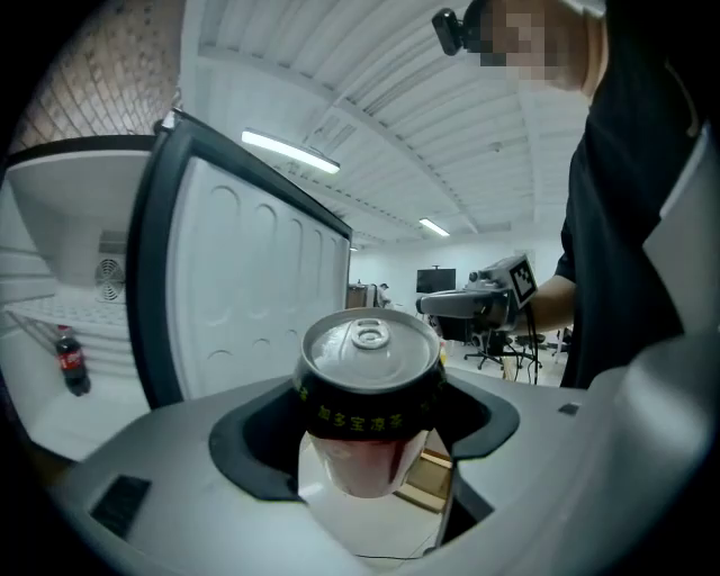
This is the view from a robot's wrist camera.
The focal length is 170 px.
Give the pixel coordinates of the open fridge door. (253,298)
